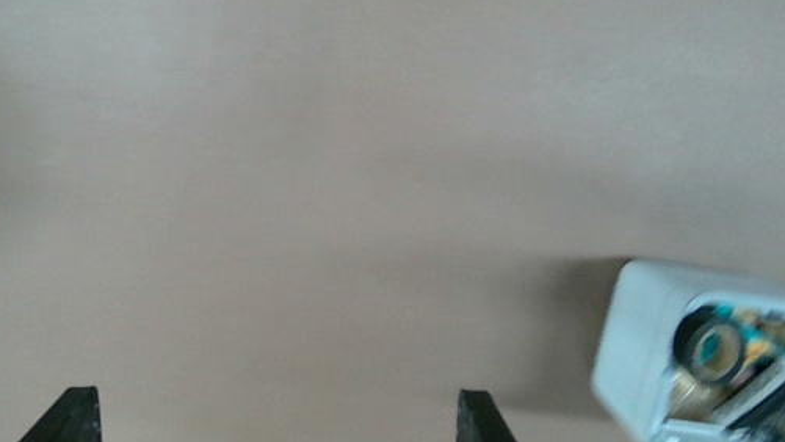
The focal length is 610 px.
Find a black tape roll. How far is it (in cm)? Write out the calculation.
Position in the image: (710, 345)
Endpoints: (687, 369), (733, 322)
Span in pixels = sqrt((733 - 687)^2 + (369 - 322)^2) = 66 px
Actual span: about 5.0 cm
Distance = focal length * actual span / span in pixels = 610 * 5.0 / 66 = 46.2 cm
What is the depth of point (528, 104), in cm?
55.7
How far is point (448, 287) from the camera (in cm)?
58.8
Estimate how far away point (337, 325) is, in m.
0.59
